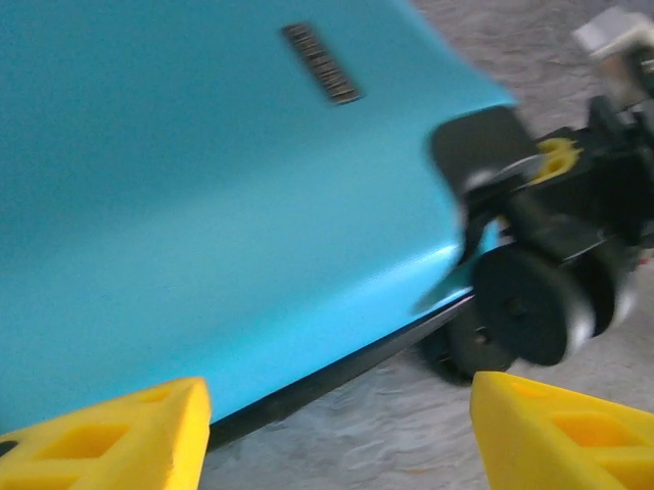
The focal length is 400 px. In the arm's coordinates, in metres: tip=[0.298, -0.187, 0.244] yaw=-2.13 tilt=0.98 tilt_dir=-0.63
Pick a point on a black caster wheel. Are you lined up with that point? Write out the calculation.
Black caster wheel: at (534, 308)
Where the gripper would land, going straight down: (303, 453)
Error right in the image ≈ 0.089 m
Error up in the image ≈ 0.045 m
Image right, in the arm's axes = (cos(yaw), sin(yaw)) = (cos(-2.13), sin(-2.13)) = (-0.531, -0.848)
Image up, in the arm's axes = (-sin(yaw), cos(yaw)) = (0.848, -0.531)
Move = error right × image right + error up × image up = 0.089 × (-0.531, -0.848) + 0.045 × (0.848, -0.531) = (-0.009, -0.099) m
Goal = tip + move = (0.298, -0.187) + (-0.009, -0.099) = (0.289, -0.286) m
Length of the move = √((-0.009)² + (-0.099)²) = 0.099 m
Lined up (within 0.02 m)? 0.099 ≥ 0.02, so no
